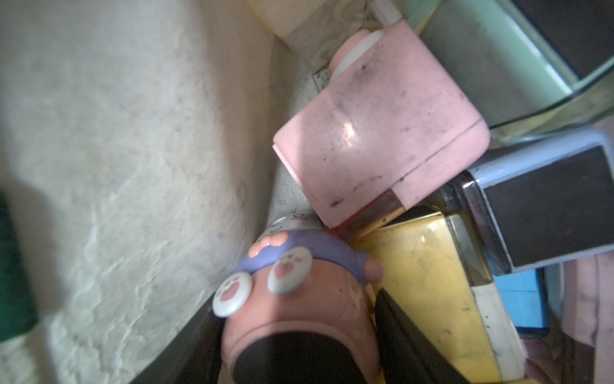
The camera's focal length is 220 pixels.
i need the depth for point (132, 77)
Report lengths in centimeters. Answer in JSON.
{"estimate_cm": 4.9}
Work out how far point (429, 367) is from point (137, 355). Report lengths in centimeters. Answer in JSON.
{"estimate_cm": 10.0}
Is point (452, 78) nearer than 10 cm to the camera or not? Answer in JSON.
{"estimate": true}
